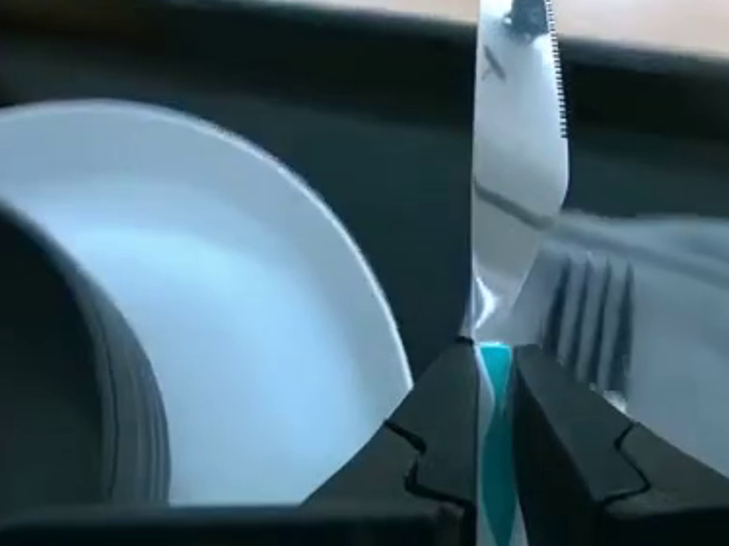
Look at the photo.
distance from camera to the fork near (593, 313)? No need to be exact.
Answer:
196 mm
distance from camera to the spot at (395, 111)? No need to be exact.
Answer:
243 mm
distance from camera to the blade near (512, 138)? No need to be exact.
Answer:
106 mm
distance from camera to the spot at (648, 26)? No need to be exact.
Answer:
231 mm
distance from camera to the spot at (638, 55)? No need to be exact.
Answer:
201 mm
